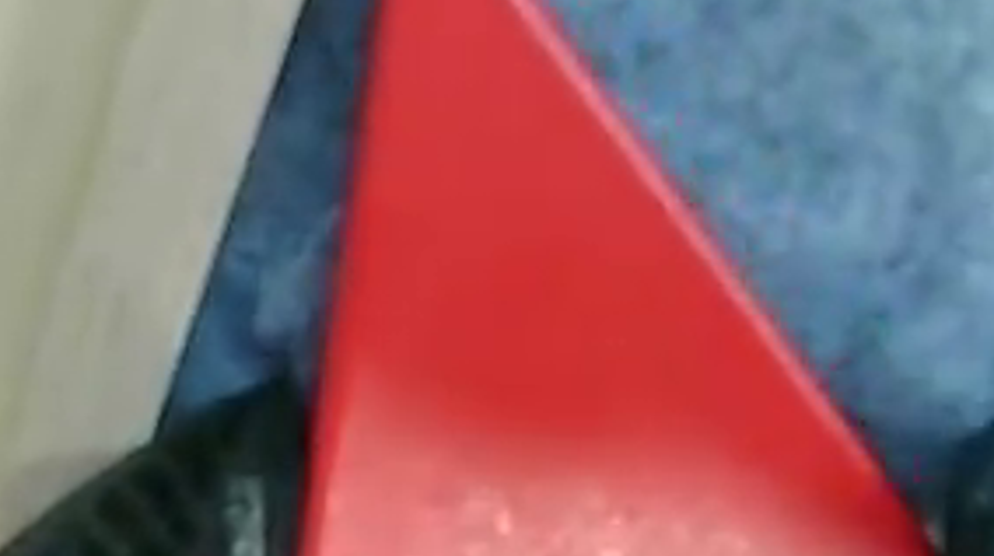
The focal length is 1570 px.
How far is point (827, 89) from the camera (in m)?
0.109
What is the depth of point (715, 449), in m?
0.109
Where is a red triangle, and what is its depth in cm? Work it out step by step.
Position in the image: (603, 540)
Edges: (321, 413), (899, 500)
Span in the image = sqrt((899 - 321)^2 + (500 - 413)^2) = 585 px
True span ≈ 4.1 cm
Depth = focal length * true span / span in the image = 1570 * 4.1 / 585 = 11.0 cm
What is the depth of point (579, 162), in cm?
10.3
